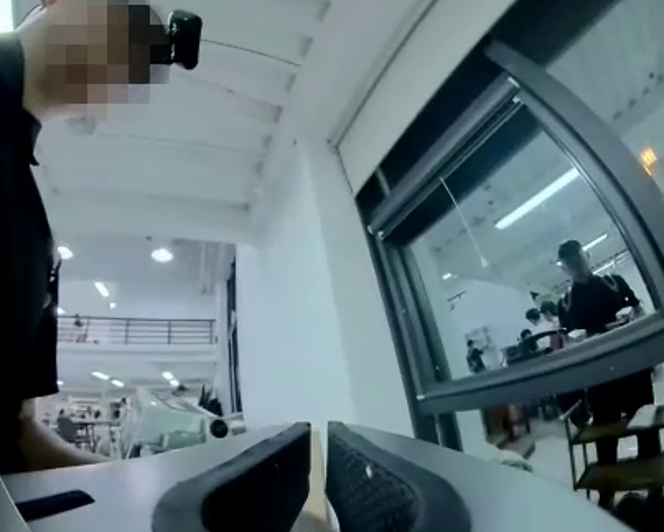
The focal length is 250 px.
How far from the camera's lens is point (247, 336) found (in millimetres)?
2321

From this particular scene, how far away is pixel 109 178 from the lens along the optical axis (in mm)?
1564

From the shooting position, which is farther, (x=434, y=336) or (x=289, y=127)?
(x=289, y=127)

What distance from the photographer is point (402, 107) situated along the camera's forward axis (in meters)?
1.008

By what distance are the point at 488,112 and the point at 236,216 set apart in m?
2.099

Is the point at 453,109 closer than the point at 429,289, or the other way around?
the point at 453,109

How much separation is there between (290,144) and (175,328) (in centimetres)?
589.5

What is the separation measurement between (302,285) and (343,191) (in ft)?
1.782

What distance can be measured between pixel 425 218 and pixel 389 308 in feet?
1.383

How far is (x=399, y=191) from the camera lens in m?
1.060

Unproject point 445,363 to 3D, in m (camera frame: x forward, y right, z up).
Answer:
(0.933, 0.476, -0.389)

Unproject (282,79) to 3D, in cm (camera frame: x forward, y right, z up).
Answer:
(139.7, -28.8, 117.6)

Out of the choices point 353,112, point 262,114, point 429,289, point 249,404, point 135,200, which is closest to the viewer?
point 429,289

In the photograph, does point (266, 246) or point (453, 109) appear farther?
point (266, 246)

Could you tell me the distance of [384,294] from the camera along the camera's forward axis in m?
1.058

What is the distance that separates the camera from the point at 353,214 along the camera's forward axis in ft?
4.116

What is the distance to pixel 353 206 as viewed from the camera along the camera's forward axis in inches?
50.96

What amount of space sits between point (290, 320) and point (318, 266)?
0.413m

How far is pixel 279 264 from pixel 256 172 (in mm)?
902

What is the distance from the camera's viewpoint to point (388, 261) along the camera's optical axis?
1.117 m

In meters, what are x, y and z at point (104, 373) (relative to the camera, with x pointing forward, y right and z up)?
(4.307, -5.543, -2.416)

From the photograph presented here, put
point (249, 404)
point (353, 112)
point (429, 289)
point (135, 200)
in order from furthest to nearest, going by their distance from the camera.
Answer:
point (249, 404) > point (135, 200) > point (353, 112) > point (429, 289)

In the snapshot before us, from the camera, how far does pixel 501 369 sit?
61.2 cm
